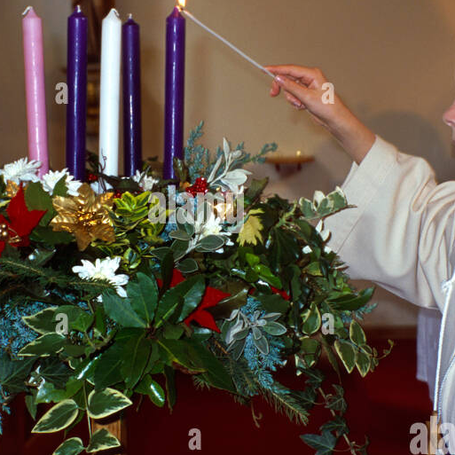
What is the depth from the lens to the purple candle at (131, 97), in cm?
100.7
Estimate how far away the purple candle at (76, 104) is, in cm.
95.7
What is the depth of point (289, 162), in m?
5.44
